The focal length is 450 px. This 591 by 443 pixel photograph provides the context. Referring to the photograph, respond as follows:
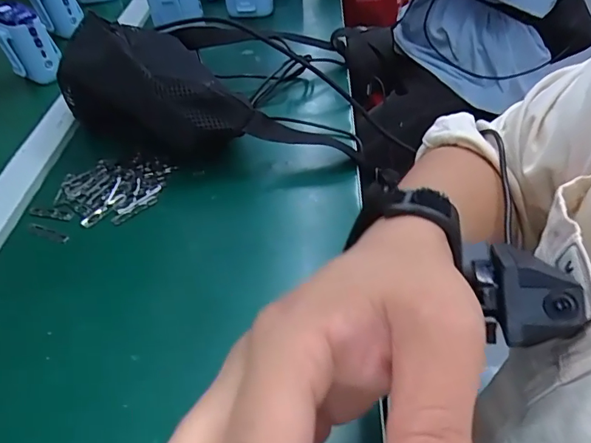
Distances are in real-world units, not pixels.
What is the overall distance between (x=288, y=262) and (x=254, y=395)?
8.91 inches

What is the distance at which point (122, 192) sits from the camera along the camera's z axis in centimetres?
40.6

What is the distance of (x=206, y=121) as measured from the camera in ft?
1.273

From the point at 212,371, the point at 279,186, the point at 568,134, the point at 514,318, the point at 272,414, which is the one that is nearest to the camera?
the point at 272,414

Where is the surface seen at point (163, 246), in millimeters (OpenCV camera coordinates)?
(-105, 20, 360)

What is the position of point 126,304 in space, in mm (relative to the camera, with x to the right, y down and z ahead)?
(-120, 60, 323)

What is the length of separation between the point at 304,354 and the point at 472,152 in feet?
0.752

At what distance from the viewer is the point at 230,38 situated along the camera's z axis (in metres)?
0.528

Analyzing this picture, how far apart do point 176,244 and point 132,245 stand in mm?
38

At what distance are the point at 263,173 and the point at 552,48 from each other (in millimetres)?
629

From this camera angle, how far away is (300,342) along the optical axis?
0.123m

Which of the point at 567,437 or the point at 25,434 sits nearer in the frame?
the point at 567,437

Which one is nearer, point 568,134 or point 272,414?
point 272,414

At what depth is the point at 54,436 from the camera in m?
0.262

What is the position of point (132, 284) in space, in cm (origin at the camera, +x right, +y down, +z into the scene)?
(-12.2, 4.7, 33.8)

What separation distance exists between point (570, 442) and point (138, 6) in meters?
0.727

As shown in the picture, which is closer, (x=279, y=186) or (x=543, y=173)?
(x=543, y=173)

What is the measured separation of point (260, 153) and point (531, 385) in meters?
0.292

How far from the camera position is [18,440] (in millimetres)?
264

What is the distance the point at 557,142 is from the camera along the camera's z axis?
25.3cm

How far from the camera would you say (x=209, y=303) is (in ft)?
1.042

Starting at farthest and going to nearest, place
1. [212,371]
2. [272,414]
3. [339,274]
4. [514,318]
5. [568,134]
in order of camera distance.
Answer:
[212,371]
[568,134]
[514,318]
[339,274]
[272,414]

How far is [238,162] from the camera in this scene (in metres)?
0.419
